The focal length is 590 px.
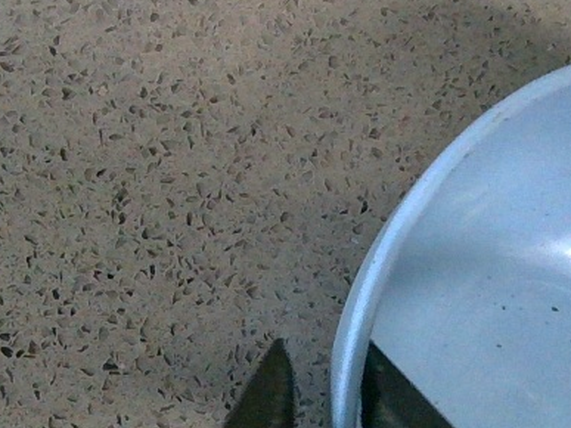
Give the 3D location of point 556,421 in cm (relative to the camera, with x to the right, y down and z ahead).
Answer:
(6.5, 5.0, 14.1)

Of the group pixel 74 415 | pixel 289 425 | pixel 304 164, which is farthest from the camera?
pixel 304 164

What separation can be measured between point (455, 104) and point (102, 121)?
9.0 centimetres

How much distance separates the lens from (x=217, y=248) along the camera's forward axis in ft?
0.45

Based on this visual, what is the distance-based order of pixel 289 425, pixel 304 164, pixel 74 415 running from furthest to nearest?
pixel 304 164 > pixel 74 415 > pixel 289 425

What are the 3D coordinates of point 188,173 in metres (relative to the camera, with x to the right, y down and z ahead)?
(-0.023, -0.010, 0.140)

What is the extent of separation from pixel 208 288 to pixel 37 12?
0.08m

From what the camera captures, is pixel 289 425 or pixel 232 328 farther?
pixel 232 328

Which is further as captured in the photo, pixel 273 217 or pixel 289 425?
pixel 273 217

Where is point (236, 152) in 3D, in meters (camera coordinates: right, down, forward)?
(-0.012, -0.015, 0.143)

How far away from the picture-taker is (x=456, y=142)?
91mm

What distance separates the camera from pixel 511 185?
13.0 centimetres

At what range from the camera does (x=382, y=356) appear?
0.09m

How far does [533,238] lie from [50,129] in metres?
0.12

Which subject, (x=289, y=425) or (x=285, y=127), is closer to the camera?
(x=289, y=425)

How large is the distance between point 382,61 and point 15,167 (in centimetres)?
9.5

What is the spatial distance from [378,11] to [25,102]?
3.63 inches

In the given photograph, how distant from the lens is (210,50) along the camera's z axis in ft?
0.48

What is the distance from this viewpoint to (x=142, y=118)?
0.14 m

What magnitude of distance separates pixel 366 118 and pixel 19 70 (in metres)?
0.09

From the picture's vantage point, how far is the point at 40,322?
0.13 m

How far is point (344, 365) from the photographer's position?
0.270 ft

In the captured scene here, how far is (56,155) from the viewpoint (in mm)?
134
